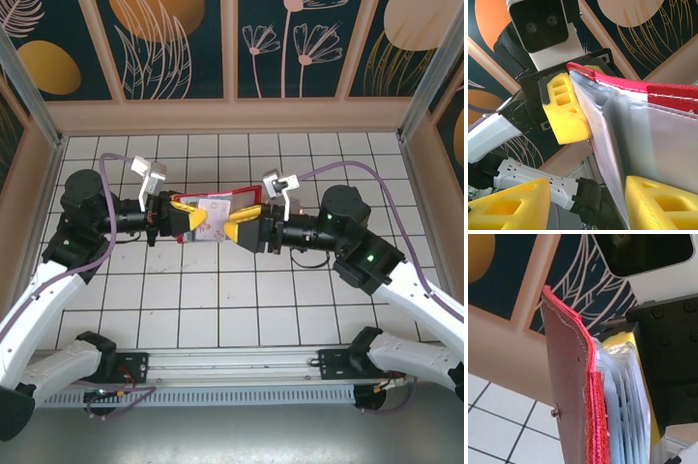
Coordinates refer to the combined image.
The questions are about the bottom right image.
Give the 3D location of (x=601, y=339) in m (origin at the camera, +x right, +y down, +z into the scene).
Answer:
(0.009, -0.005, 0.189)

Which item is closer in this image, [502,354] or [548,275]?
[548,275]

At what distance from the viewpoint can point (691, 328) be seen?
18.8 centimetres

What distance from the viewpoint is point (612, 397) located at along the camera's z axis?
91 millimetres

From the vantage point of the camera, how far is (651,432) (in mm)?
179

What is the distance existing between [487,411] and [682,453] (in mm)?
368

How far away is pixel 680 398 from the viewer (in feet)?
0.66

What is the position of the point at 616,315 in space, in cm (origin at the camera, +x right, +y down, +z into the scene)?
(6.7, -6.8, 77.4)

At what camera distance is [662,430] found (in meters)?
0.20

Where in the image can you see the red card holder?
(579, 421)

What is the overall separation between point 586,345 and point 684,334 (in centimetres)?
9.8

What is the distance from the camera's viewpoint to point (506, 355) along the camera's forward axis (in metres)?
0.84

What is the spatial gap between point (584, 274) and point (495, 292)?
0.608 ft

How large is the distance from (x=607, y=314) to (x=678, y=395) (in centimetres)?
58.3

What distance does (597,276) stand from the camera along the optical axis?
2.459 feet

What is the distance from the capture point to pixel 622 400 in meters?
0.09

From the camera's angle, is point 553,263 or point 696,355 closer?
point 696,355
